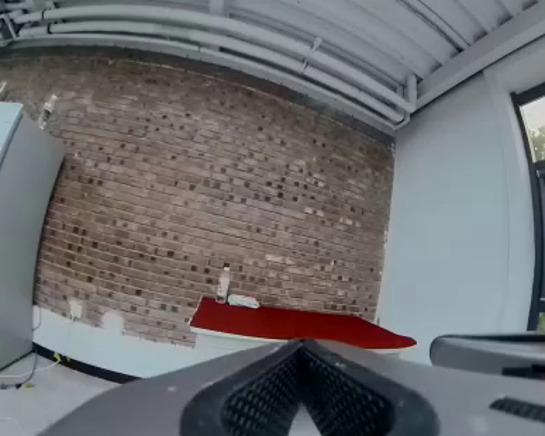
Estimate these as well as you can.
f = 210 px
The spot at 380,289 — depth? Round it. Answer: 1.7 meters
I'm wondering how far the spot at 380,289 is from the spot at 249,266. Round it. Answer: 1.2 meters
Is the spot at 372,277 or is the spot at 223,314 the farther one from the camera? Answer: The spot at 372,277
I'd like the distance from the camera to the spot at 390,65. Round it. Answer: 1.6 meters
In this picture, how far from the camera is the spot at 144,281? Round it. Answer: 1.3 meters
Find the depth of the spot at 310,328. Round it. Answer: 1.0 meters
